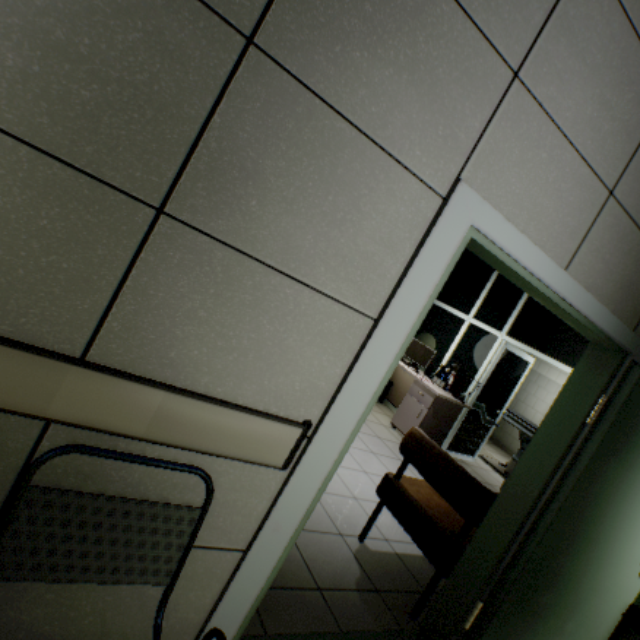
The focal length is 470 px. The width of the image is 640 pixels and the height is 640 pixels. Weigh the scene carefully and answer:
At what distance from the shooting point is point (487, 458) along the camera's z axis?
839 cm

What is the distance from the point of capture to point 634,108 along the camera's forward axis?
1.87 metres

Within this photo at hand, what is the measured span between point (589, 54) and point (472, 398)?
19.3 feet

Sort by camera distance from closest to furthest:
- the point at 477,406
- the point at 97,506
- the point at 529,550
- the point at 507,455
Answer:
the point at 97,506 < the point at 529,550 < the point at 477,406 < the point at 507,455

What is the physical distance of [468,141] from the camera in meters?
1.56

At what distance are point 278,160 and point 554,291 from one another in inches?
55.5

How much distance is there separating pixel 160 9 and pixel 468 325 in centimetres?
709

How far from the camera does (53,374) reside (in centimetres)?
120

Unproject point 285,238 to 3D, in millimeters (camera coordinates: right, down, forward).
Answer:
(-101, -246, 1398)

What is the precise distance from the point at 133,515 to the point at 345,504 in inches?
114

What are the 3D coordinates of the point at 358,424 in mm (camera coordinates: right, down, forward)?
(152, 398, 1814)

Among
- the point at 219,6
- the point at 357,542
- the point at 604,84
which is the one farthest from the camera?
the point at 357,542

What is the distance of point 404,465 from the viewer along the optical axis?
3.52 meters

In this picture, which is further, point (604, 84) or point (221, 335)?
point (604, 84)

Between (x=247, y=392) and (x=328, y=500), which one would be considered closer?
(x=247, y=392)

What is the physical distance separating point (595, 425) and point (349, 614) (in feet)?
5.82

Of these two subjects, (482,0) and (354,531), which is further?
(354,531)

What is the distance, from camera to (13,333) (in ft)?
3.86

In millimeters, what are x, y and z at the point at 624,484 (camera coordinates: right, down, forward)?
(1846, 989, 2802)

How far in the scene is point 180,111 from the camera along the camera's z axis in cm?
115

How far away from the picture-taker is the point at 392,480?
138 inches

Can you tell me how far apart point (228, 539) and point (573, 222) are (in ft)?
6.15

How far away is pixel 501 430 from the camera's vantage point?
407 inches
